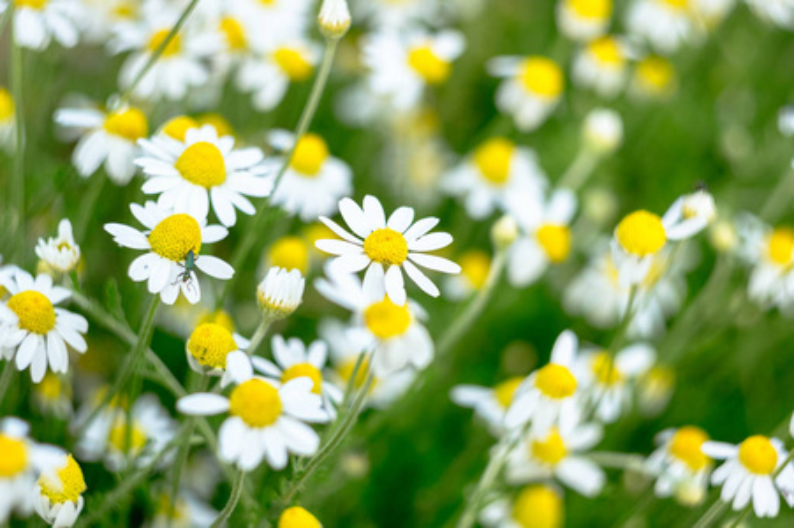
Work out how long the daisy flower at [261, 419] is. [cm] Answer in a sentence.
I make the daisy flower at [261, 419] about 2.5 centimeters.
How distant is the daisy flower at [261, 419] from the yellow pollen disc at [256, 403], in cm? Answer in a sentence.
That's roughly 0.3 centimeters.
